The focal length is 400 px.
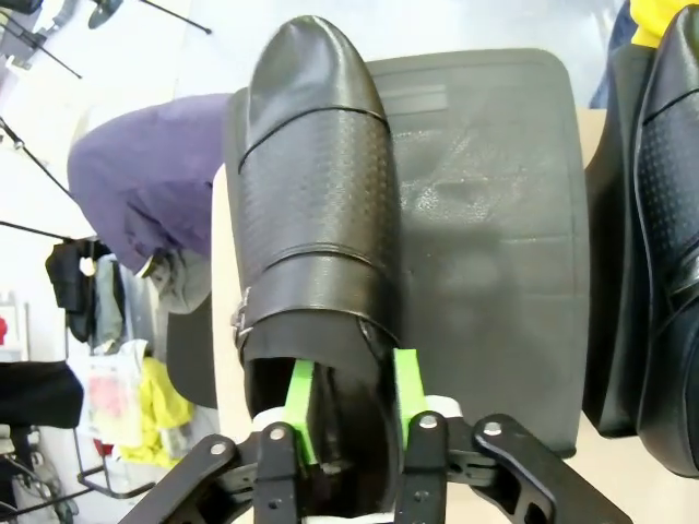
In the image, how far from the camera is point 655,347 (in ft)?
0.536

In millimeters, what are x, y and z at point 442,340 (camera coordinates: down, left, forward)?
(42, -51, 225)

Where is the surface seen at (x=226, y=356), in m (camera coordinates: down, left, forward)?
(0.080, 0.118, 0.345)

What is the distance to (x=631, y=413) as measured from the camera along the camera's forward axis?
0.194 m

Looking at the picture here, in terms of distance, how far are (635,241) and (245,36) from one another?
1.767 m

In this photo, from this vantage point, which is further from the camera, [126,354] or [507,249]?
[126,354]

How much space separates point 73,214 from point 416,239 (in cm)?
205.0

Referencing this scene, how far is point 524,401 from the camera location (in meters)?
0.220

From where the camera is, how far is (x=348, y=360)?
0.125m

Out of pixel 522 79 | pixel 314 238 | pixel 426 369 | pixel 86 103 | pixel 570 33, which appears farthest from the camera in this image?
pixel 86 103

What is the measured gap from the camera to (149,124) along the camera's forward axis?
0.601 m

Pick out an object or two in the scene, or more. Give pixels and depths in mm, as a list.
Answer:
- black stand (493,217): 209 mm
- glossy black shoe (317,186): 156 mm

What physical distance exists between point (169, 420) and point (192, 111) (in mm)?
1094

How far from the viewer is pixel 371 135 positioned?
0.545 ft

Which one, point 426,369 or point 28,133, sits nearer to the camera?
point 426,369

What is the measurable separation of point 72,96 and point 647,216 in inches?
105.50

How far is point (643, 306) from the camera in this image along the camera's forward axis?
180mm

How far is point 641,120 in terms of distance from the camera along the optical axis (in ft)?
0.551
